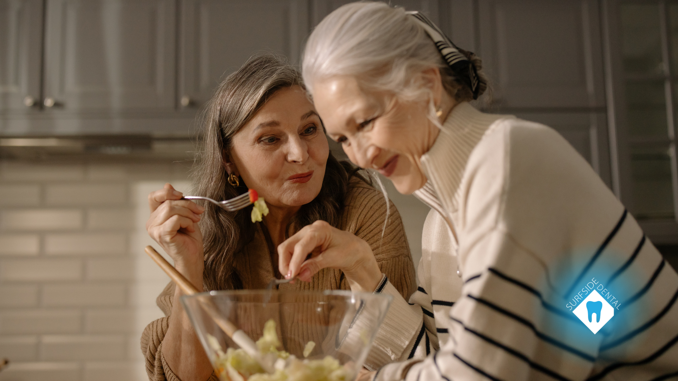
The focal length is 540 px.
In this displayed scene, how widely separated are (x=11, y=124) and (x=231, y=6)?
101 centimetres

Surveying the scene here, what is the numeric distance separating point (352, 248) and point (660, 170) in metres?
1.75

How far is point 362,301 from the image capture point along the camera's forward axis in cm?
75

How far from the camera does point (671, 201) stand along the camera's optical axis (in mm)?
2219

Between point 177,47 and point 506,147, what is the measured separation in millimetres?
1824

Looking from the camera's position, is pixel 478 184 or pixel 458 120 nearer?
pixel 478 184

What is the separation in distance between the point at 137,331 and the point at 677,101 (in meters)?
2.53

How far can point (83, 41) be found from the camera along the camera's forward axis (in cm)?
219

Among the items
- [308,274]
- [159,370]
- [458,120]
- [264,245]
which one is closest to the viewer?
[458,120]

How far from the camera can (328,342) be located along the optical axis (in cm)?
78

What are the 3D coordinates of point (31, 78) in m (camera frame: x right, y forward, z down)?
(-1.24, 2.16, -0.45)

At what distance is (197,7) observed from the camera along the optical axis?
7.23ft

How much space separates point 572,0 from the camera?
7.44 feet

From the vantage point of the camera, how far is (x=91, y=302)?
239 cm

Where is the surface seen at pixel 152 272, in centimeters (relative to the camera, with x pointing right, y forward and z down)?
(-84, 242, 37)

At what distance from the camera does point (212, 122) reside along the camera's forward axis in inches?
61.3

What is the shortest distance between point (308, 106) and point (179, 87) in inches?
36.5

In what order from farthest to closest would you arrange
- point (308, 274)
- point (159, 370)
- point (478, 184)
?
point (159, 370)
point (308, 274)
point (478, 184)

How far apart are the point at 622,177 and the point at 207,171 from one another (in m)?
1.67

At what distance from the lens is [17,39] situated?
2.20 metres

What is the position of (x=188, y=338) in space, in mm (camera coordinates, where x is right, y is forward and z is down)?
(-359, 1273, 351)

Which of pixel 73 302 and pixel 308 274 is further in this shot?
pixel 73 302
